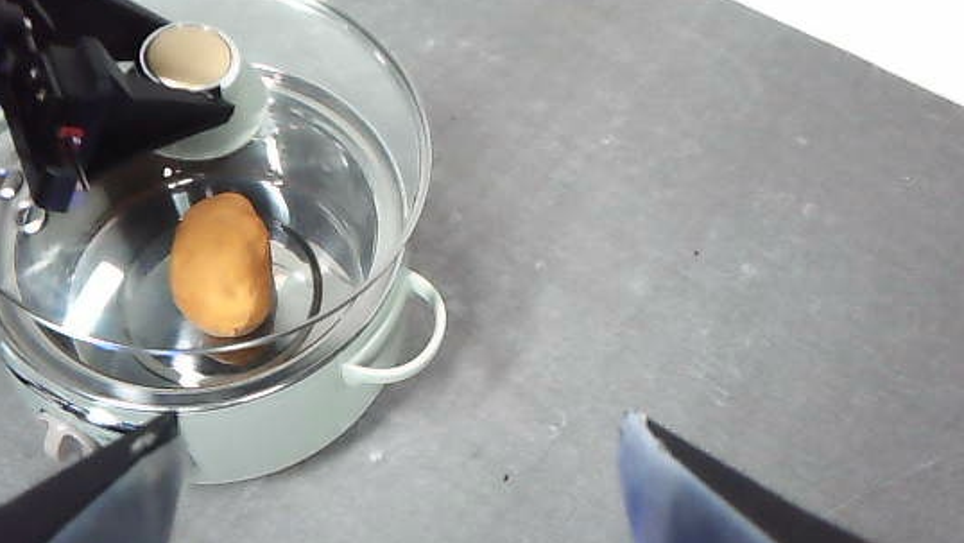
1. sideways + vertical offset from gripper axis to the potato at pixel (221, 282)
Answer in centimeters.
10.7 centimeters to the left / 10.3 centimeters down
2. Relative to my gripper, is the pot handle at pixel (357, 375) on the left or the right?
left
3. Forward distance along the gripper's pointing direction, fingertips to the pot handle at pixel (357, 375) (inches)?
around 10.6 inches
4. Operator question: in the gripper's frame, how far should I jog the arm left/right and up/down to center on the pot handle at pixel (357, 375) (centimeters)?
2.5 centimeters to the left / 13.4 centimeters down
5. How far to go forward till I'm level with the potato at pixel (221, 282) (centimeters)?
around 32.5 centimeters
